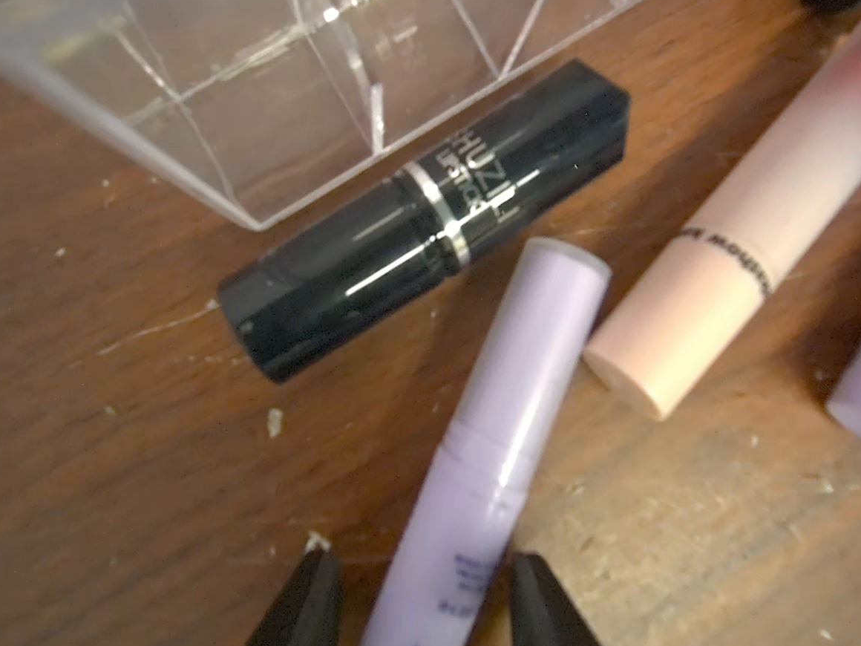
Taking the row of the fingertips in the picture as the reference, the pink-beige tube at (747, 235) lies above it.
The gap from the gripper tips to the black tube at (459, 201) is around 0.064 metres.
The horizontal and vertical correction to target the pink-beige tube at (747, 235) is 0.060 metres to the right and 0.053 metres up.
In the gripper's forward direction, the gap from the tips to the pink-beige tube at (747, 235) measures 0.022 metres.
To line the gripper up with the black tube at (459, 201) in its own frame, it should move 0.007 metres to the right and 0.060 metres up.
